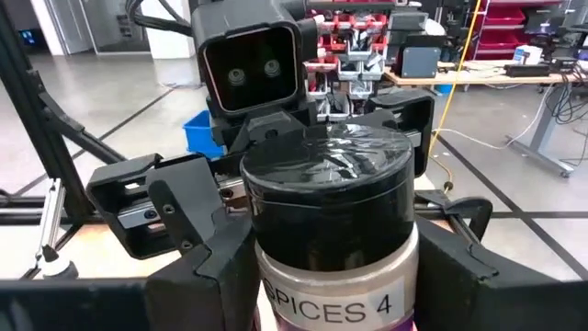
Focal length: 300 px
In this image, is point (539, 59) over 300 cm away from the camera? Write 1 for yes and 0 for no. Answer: 0
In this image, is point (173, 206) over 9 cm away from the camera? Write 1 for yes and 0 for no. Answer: 1
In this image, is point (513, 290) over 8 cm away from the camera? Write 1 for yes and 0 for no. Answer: 0
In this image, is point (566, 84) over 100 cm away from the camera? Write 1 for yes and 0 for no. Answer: 1
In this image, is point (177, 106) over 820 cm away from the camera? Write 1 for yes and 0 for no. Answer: 0
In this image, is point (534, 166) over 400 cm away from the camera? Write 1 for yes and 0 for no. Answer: 0
